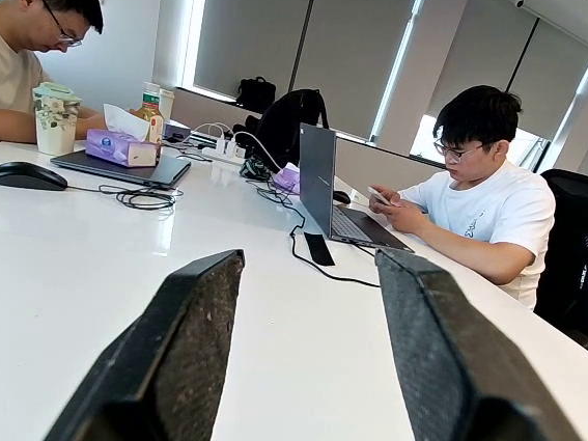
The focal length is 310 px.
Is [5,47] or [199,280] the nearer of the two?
[199,280]

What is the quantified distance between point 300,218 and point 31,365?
2.116ft

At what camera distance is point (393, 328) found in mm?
85

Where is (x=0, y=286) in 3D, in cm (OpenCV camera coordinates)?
(-28.5, 6.5, 30.8)

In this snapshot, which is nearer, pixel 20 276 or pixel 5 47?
pixel 20 276

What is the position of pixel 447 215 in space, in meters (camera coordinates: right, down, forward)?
(0.500, -0.016, 1.017)

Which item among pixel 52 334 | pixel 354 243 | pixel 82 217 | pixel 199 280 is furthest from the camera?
pixel 354 243

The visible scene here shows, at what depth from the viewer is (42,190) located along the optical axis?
0.554 metres

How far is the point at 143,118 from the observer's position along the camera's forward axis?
0.830m

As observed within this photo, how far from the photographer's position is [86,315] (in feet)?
0.991

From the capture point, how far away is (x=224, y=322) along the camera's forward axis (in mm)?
85

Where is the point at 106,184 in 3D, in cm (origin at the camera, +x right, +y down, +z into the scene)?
(-38.3, -7.3, 65.8)

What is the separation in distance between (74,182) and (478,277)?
36.69 inches

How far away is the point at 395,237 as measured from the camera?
899 mm

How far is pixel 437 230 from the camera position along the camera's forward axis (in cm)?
87.2

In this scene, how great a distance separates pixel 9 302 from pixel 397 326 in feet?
1.188

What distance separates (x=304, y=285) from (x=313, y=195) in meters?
0.361

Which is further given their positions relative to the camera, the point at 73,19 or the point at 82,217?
the point at 73,19

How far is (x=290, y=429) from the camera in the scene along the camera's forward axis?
24.4 centimetres

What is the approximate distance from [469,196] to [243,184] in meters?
0.702

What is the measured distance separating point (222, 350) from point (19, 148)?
0.901 metres

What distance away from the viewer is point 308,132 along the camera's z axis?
813 mm

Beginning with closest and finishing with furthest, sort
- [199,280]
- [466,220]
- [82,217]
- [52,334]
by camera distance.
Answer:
[199,280], [52,334], [82,217], [466,220]
